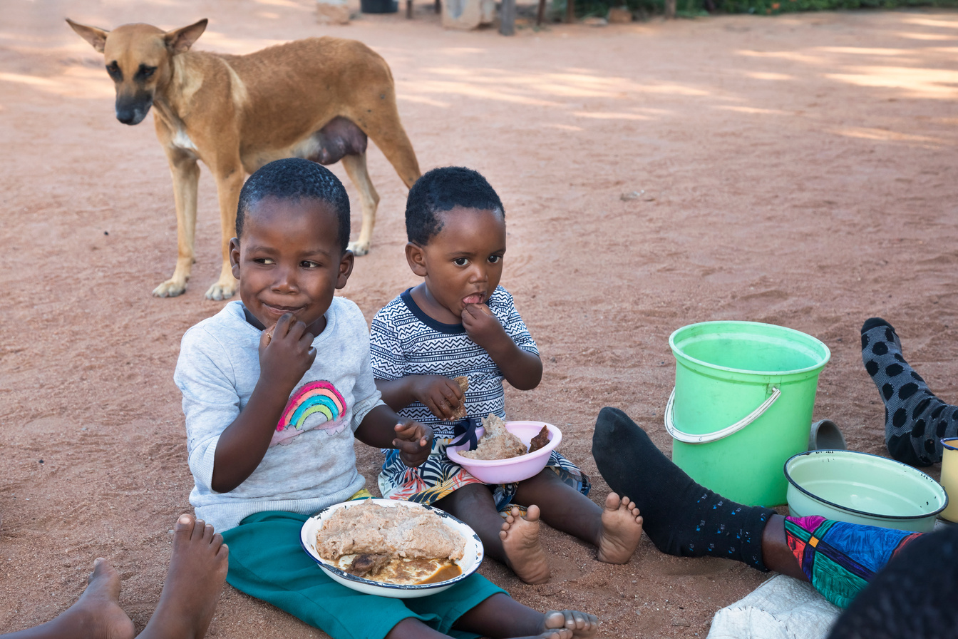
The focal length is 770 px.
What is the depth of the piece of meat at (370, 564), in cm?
192.9
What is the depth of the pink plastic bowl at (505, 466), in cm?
239.6
